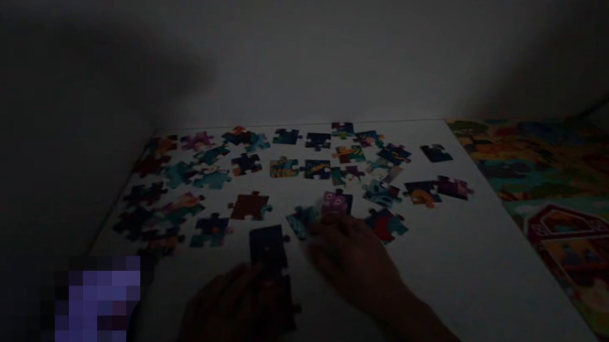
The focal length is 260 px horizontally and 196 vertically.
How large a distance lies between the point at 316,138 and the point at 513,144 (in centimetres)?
38.5

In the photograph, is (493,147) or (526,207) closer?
(526,207)

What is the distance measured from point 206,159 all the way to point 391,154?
0.331 metres

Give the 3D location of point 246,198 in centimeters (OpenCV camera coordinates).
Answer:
(-8.8, 5.2, 43.0)

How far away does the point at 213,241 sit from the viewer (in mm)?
398

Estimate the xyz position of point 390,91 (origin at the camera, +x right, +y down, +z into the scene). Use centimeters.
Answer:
(18.5, -22.3, 51.0)

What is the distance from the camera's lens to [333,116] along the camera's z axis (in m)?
0.520

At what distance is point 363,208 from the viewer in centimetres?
41.2

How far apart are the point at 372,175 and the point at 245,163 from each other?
8.65 inches

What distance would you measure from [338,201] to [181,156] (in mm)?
295

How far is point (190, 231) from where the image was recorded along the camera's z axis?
1.334 ft

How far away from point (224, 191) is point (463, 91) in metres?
0.545

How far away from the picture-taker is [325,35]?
1.551 feet

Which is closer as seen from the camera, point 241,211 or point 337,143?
point 241,211

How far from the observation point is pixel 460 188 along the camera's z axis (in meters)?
0.427

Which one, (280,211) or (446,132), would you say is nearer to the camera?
(280,211)

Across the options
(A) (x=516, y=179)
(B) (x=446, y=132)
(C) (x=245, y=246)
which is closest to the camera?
(C) (x=245, y=246)

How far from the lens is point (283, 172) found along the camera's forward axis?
1.488 ft

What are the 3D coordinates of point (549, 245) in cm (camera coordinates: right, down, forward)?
(33.7, 13.2, 37.8)

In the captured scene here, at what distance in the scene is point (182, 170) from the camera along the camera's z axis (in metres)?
0.466

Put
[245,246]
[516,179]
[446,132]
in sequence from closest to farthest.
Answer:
[245,246] → [516,179] → [446,132]

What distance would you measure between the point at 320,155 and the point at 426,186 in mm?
188

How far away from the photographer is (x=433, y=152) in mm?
469
